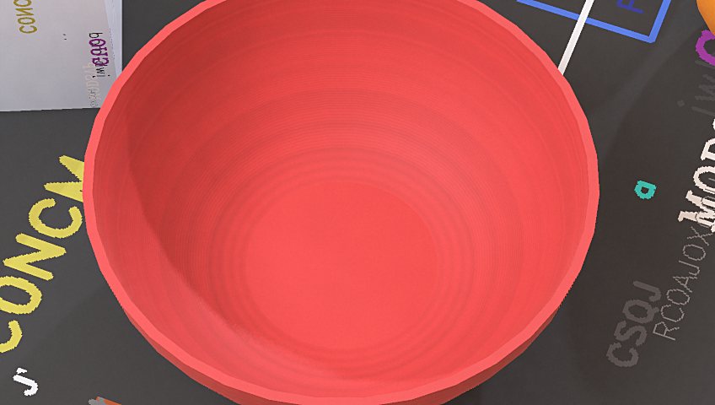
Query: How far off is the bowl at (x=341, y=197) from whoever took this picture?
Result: 72.3 cm.
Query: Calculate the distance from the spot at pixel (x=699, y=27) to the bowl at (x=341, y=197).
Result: 14.1 cm.
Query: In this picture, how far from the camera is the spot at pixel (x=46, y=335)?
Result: 70.1 cm.
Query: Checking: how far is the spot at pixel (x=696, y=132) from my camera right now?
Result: 74.1 cm.
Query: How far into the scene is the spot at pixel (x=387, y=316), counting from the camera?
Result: 70.0 cm.
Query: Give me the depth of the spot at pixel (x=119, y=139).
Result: 68.7 cm.
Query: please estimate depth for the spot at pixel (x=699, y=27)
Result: 76.3 cm.
